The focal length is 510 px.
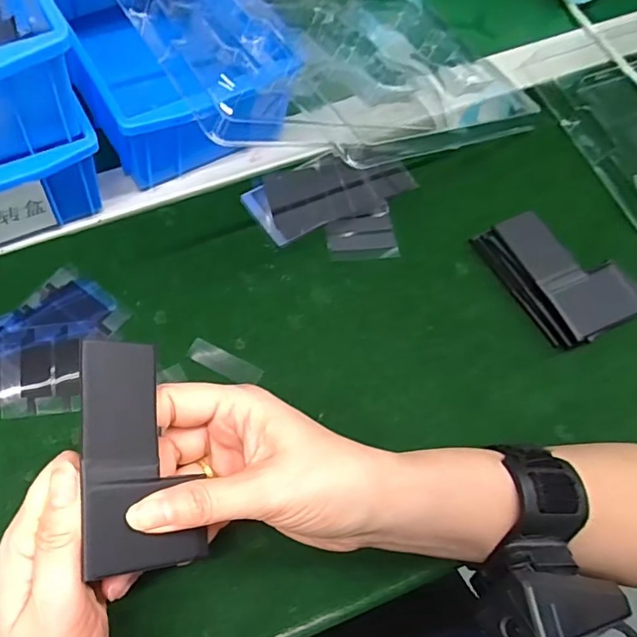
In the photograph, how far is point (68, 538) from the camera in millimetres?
171

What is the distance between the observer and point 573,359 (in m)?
0.384

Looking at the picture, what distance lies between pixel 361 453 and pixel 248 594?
117 millimetres

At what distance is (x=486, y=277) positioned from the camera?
0.404m

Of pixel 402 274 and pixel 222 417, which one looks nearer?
pixel 222 417

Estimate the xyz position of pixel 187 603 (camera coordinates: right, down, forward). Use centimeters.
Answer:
(-7.2, 15.9, 25.4)

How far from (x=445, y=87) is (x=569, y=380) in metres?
0.249

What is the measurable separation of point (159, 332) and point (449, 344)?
19.2cm

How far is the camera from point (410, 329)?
365 millimetres

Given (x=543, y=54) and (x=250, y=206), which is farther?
(x=543, y=54)

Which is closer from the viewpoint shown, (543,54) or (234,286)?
(234,286)

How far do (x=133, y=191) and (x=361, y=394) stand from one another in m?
0.220

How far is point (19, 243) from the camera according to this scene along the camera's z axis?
13.31 inches

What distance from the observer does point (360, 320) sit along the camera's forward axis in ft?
1.182

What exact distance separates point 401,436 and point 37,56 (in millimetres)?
291

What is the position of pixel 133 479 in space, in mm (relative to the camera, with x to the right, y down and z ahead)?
(-77, 67, 194)

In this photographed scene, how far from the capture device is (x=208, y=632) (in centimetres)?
24.9

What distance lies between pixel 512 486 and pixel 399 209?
23.1 centimetres

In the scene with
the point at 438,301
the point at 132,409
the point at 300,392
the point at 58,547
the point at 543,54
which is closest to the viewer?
the point at 58,547

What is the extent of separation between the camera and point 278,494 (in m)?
0.197

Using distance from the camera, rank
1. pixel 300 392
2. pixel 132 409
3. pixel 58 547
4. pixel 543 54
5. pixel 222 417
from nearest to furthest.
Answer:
pixel 58 547 < pixel 132 409 < pixel 222 417 < pixel 300 392 < pixel 543 54

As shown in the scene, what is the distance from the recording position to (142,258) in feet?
1.166

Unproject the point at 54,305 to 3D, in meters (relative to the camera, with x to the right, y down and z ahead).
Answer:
(-0.179, -0.009, 0.324)
